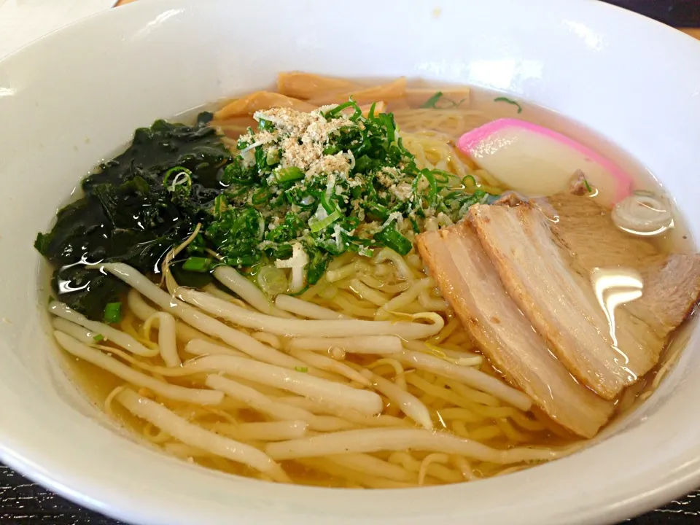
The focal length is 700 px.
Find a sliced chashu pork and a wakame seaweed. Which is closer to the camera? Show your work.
Sliced chashu pork: at (507, 330), depth ≈ 16.7 cm
Wakame seaweed: at (135, 212), depth ≈ 19.5 cm
Comparison: 16.7 < 19.5
Answer: sliced chashu pork
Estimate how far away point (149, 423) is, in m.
0.155
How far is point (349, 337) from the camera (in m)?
0.170
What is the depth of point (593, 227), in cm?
19.1
